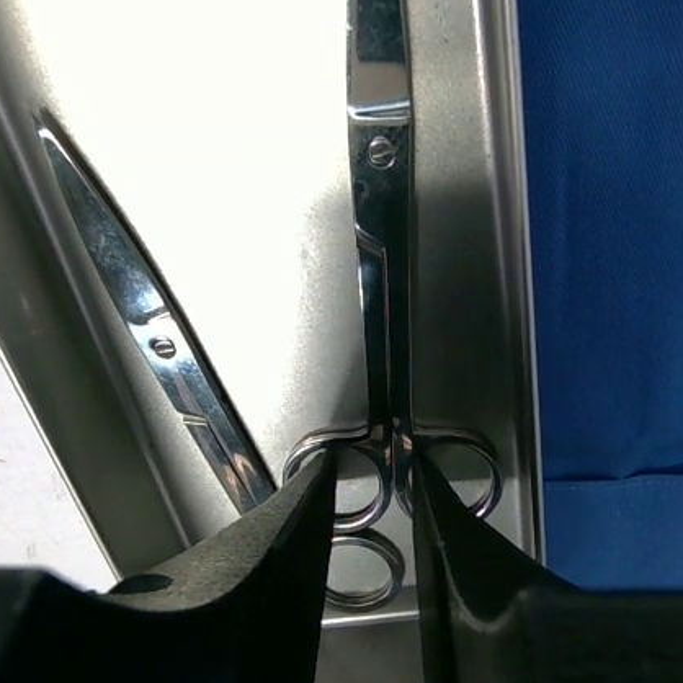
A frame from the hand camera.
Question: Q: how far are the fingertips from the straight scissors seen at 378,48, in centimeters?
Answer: approx. 8.7 centimeters

